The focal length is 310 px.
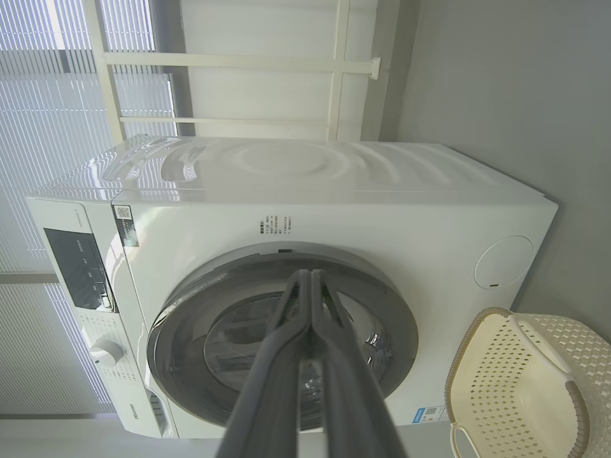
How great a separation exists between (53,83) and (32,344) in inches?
59.81

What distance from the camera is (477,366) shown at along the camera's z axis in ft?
1.869

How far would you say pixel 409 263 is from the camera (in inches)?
20.48

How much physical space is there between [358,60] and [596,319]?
1220 millimetres

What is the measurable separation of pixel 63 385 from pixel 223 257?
227.7 cm

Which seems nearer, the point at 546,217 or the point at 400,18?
the point at 546,217

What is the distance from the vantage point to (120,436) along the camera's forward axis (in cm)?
186.4

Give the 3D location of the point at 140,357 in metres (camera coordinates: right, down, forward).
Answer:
(-0.313, 0.243, 0.565)

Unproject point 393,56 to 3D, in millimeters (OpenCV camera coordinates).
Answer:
(298, -590, 1114)

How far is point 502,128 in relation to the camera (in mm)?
672

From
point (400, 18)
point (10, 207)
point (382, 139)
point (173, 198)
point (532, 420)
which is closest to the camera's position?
point (173, 198)

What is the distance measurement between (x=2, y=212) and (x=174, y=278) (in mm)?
1590

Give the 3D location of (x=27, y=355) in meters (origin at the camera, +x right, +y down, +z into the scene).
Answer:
(-1.721, 0.775, 1.791)

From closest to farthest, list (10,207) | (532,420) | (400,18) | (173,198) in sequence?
(173,198) < (532,420) < (400,18) < (10,207)

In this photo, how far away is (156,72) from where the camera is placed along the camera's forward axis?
1.239 meters

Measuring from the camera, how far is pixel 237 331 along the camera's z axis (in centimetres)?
56.5

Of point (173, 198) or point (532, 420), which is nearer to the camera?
point (173, 198)

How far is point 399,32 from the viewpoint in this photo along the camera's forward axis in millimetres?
1084

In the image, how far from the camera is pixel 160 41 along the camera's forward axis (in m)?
1.196

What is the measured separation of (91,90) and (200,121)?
1.512ft

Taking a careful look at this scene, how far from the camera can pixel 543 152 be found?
22.19 inches

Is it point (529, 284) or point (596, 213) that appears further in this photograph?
point (529, 284)

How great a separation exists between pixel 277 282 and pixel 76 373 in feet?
7.145
